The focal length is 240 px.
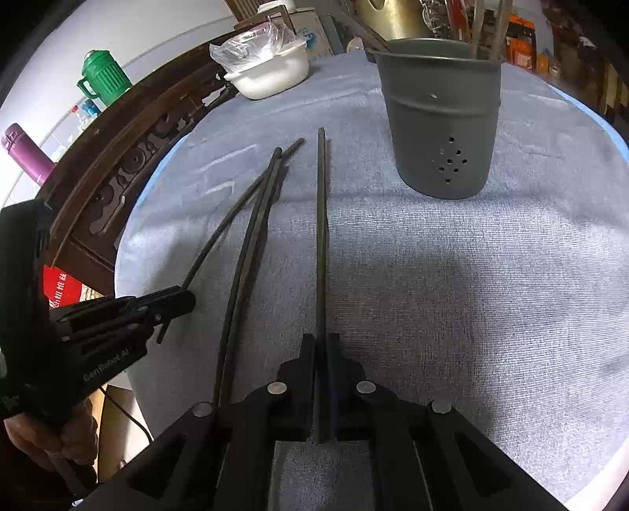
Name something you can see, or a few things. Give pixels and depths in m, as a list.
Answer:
- grey perforated utensil holder [440,117]: 0.090 m

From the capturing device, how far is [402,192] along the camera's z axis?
156 millimetres

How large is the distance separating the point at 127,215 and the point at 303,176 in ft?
1.389

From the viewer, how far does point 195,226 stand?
21.9cm

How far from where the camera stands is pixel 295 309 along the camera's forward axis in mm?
143

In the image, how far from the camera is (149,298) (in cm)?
14.2

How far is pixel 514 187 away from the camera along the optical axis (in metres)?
0.126

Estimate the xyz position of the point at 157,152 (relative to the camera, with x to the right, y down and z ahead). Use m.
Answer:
(-0.356, -0.275, 0.395)

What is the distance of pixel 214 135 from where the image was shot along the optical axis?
34.3cm

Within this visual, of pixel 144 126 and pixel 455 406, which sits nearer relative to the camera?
pixel 455 406

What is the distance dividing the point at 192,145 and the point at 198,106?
0.205 m

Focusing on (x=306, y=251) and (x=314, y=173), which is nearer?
(x=306, y=251)

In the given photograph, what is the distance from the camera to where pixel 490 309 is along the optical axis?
105 millimetres

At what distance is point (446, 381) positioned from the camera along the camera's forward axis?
0.321 feet

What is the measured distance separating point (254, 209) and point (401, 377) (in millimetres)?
164

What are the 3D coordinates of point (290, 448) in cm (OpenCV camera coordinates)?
(-1.5, 9.2, 10.5)

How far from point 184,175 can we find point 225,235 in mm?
199

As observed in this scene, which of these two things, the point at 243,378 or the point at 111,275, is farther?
the point at 111,275
